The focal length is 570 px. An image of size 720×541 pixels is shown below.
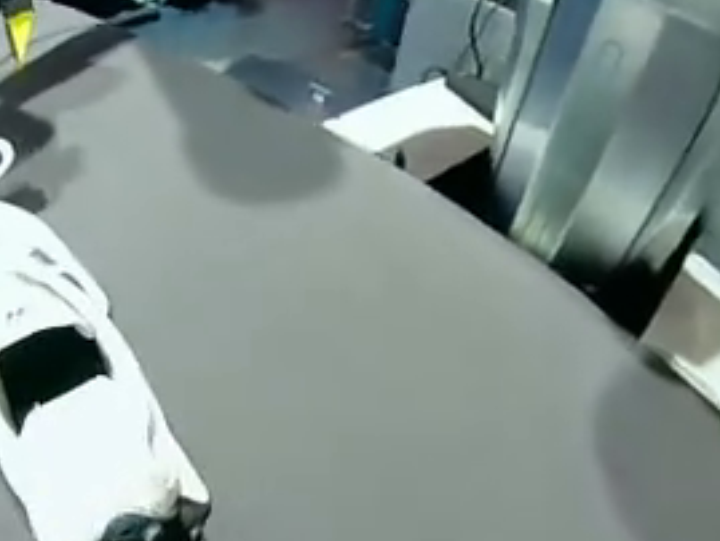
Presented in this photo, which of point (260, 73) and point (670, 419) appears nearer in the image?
point (670, 419)

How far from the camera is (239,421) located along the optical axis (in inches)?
12.11

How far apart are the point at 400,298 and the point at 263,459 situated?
153 mm

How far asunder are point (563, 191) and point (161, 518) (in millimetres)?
649

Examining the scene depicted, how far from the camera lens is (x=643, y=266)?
30.77 inches

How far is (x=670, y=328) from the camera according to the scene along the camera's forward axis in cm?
76.1

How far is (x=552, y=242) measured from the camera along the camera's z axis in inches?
29.97

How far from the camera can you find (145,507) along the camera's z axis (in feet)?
0.63

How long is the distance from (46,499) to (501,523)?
0.767 feet

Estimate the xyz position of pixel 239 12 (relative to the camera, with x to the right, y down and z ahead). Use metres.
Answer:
(-0.651, -1.490, 2.924)

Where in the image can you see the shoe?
[54, 395]

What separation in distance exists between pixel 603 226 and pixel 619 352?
381mm

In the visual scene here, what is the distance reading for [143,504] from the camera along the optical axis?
191mm

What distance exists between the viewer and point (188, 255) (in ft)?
1.30

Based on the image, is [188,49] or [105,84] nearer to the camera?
[105,84]

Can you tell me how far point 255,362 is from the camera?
338 millimetres

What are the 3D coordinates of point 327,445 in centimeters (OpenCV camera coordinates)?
(-1.8, 9.7, 30.5)

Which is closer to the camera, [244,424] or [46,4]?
[244,424]
